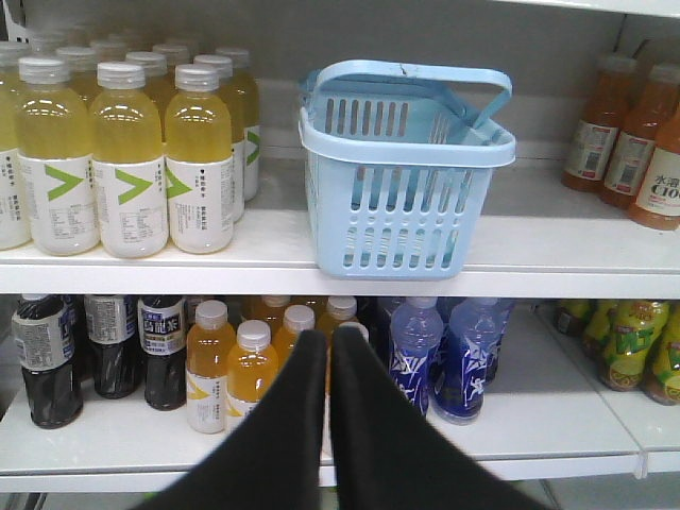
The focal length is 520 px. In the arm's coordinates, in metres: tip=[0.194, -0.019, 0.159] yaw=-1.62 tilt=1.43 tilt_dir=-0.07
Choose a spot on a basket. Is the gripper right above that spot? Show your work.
Basket: at (393, 230)
Spot straight below the gripper: below the picture
Error right in the picture ≈ 0.088 m
Error up in the picture ≈ 0.343 m
Picture right, in the arm's axes = (cos(yaw), sin(yaw)) = (cos(-1.62), sin(-1.62)) = (-0.049, -0.999)
Picture up, in the arm's axes = (-sin(yaw), cos(yaw)) = (0.999, -0.049)
Move = error right × picture right + error up × picture up = 0.088 × (-0.049, -0.999) + 0.343 × (0.999, -0.049) = (0.338, -0.105) m
Target = tip + move = (0.194, -0.019) + (0.338, -0.105) = (0.532, -0.124) m
Length of the move = √(0.338² + (-0.105)²) = 0.354 m
Lined up (within 0.02 m)? 0.354 ≥ 0.02, so no
